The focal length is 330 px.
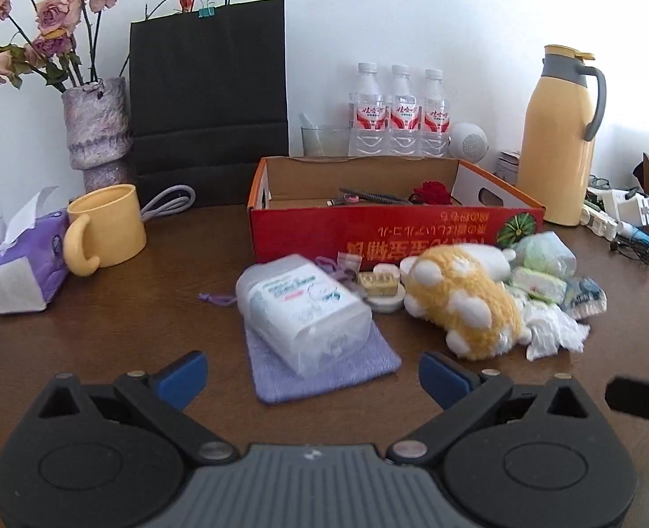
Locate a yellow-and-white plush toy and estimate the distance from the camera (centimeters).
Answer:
(462, 302), 21.5 centimeters

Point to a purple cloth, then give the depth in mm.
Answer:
(330, 372), 214 mm

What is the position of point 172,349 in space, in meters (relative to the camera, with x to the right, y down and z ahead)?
(-0.119, 0.066, 0.235)

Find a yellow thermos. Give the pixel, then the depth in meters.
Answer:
(558, 137), 0.418 meters

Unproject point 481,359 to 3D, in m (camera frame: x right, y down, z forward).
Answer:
(0.120, 0.072, 0.226)

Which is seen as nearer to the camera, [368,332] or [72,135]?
[368,332]

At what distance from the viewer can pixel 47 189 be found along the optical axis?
11.76 inches

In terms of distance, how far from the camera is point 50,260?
27.6cm

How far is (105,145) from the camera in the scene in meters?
0.44

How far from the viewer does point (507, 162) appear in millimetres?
606

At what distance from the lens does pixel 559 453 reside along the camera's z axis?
4.7cm

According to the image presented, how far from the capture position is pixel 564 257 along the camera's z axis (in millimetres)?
272

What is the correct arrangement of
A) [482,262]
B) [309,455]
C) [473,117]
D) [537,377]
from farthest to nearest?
[473,117] → [482,262] → [537,377] → [309,455]

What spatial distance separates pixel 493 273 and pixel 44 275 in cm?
44.3

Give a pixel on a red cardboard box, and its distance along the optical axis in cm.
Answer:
[338,237], 31.1 cm

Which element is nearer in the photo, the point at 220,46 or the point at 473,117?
the point at 220,46

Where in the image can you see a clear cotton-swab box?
[302, 311]

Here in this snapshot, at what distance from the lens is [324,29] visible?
19.34 inches

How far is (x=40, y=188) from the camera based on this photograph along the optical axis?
1.774ft

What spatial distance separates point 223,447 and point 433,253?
0.22m

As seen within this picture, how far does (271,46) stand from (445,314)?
42.8cm

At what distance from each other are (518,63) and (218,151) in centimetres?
64.6

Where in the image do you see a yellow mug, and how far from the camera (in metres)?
[107,226], 0.324 metres
